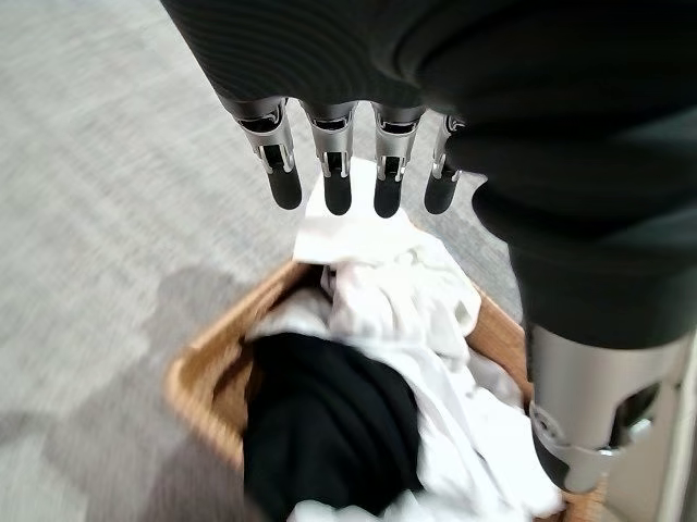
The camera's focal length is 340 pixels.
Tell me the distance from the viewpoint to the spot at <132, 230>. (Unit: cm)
approx. 51.3 cm

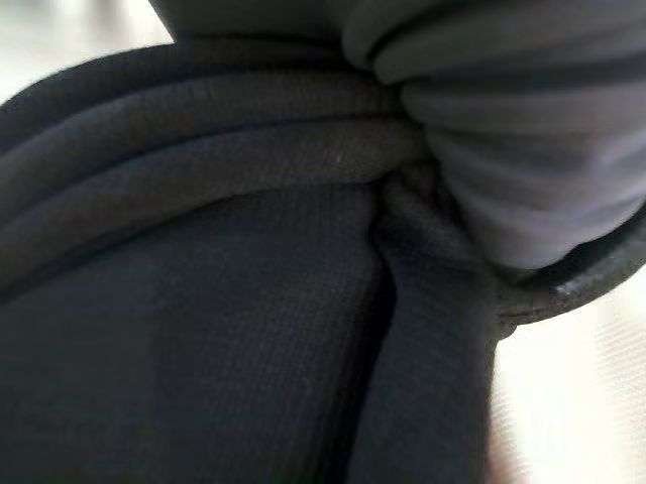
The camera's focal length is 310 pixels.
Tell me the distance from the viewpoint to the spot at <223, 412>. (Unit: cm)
approx. 5.9 cm

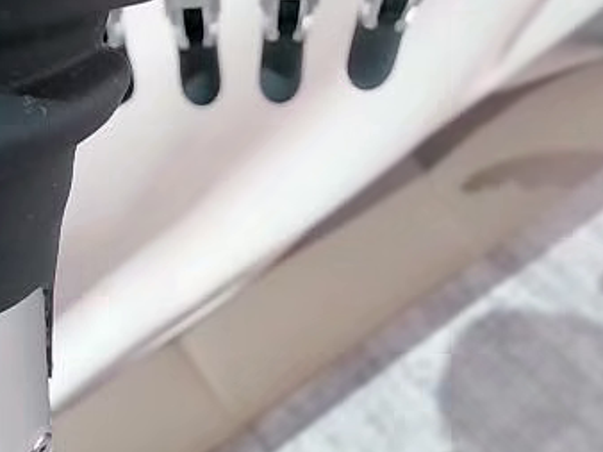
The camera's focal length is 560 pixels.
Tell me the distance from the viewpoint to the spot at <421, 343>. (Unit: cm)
approx. 67.8 cm

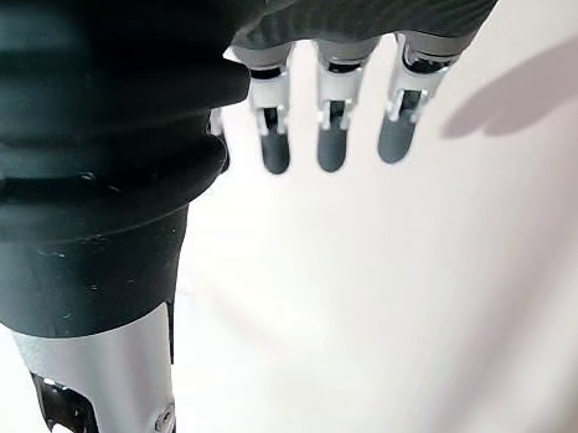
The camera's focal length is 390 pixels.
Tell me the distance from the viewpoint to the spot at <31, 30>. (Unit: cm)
approx. 4.4 cm

